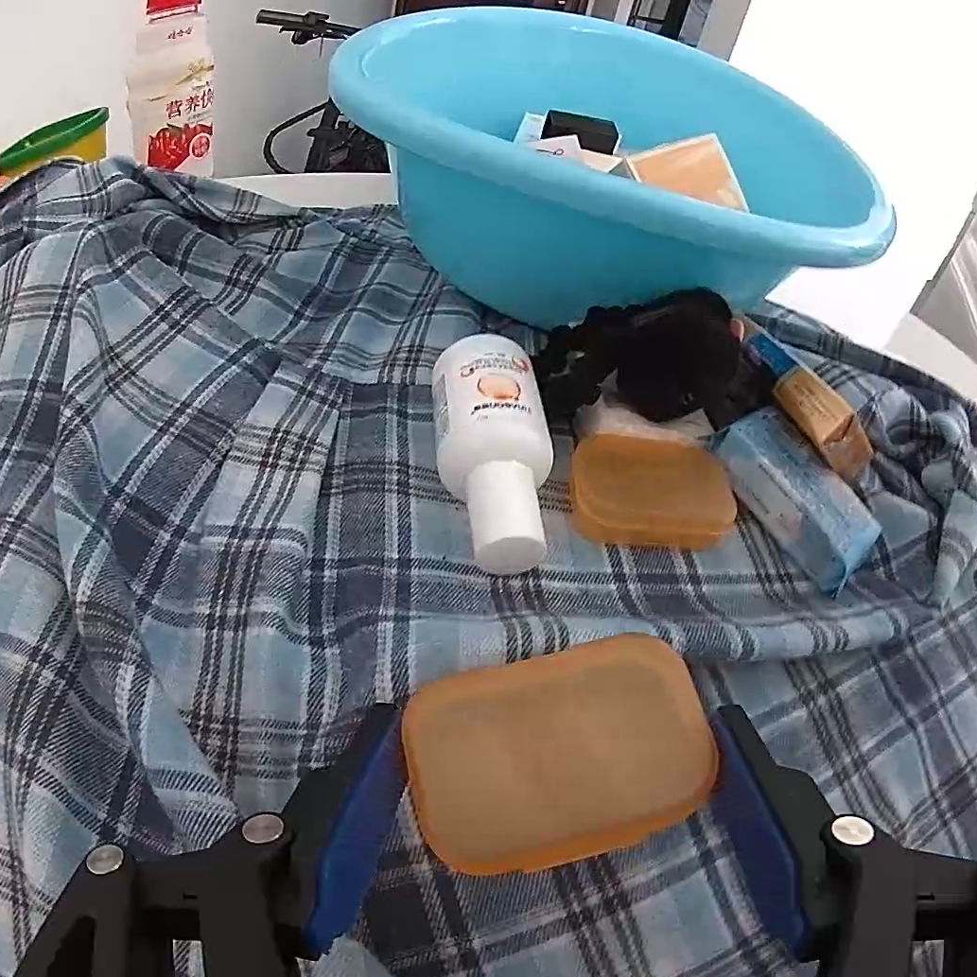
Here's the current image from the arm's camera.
Counting pixel columns from the left edge, does the black plush come before the middle column?
(A) yes
(B) no
B
Does the left half of the photo contain less or more of the black plush than the right half?
(A) more
(B) less
B
